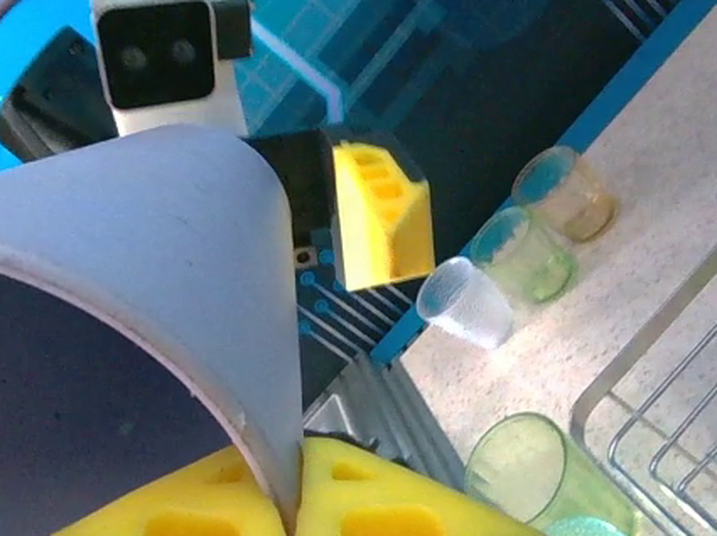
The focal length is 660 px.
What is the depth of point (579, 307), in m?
0.604
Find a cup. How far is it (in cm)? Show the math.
Pixel: (557, 184)
Endpoints: (528, 164), (610, 223)
Size in pixels = sqrt((610 - 528)^2 + (223 - 164)^2) = 101 px
Actual size: about 9.8 cm
Distance from the camera = focal length * actual size / size in pixels = 660 * 9.8 / 101 = 64.0 cm
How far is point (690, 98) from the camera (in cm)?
65.4
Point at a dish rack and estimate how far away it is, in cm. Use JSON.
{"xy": [707, 432], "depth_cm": 44.0}
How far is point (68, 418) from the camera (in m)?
0.145
